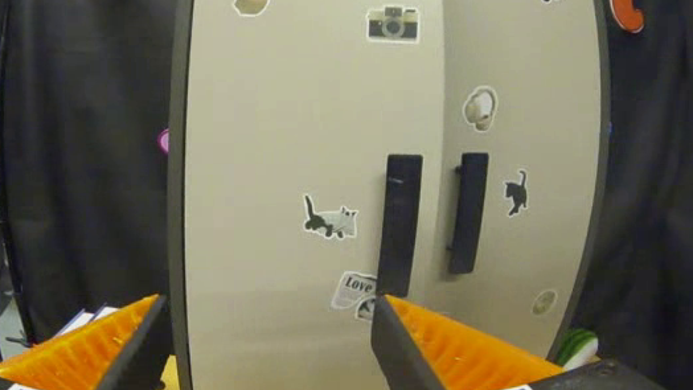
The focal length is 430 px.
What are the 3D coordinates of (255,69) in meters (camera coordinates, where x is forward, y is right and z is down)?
(0.368, -0.083, -0.131)

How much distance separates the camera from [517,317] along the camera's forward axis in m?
0.482

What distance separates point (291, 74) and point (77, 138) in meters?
0.555

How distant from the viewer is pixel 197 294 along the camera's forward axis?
0.416 meters

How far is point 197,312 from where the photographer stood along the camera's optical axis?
0.421 m

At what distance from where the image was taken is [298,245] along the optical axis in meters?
0.404

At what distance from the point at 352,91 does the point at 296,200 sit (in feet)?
0.409

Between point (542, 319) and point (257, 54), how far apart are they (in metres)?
0.496

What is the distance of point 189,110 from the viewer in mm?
378

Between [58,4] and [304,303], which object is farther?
[58,4]

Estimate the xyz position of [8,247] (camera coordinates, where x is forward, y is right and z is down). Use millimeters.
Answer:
(647, -657, 160)

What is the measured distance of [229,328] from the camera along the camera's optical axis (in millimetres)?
428

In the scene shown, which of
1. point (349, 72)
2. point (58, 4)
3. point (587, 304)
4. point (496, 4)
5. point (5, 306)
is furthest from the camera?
point (587, 304)

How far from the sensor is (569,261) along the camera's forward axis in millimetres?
475

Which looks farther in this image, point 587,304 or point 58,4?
point 587,304

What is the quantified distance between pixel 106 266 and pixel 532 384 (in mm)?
861

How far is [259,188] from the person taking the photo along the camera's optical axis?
39.3 centimetres

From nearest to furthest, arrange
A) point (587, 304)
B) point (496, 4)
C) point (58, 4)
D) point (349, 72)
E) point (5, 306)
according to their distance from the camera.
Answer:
point (349, 72)
point (496, 4)
point (58, 4)
point (5, 306)
point (587, 304)

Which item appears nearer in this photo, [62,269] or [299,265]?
[299,265]

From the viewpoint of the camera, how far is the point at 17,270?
665mm

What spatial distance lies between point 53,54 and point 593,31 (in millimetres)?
890

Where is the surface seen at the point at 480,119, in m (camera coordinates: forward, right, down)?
(0.419, 0.141, -0.083)

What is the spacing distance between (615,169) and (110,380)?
108.3cm
